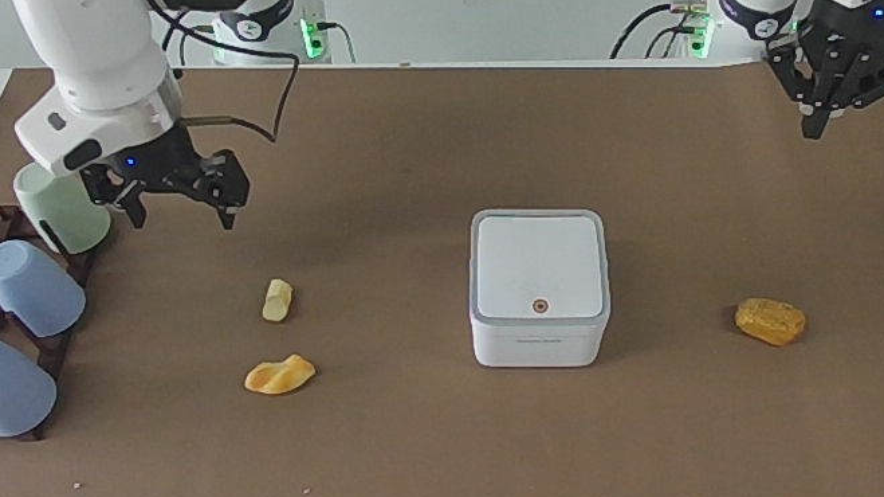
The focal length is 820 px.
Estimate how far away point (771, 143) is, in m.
1.162
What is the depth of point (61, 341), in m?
0.949
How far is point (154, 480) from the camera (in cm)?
87.1
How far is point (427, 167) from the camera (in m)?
1.132
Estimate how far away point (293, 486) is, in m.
0.872
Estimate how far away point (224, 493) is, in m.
0.864
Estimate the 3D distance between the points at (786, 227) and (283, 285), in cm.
64.1
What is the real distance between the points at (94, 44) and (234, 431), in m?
0.462
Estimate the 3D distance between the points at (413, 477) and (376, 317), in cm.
20.3
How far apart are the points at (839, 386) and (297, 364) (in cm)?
61.9
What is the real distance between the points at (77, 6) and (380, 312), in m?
0.507
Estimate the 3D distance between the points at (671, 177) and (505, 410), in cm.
41.0
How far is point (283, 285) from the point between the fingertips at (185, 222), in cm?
15.7
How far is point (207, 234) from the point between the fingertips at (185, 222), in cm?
19.7
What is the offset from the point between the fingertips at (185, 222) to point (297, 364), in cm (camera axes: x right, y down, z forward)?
10.1, 16.0, 6.0
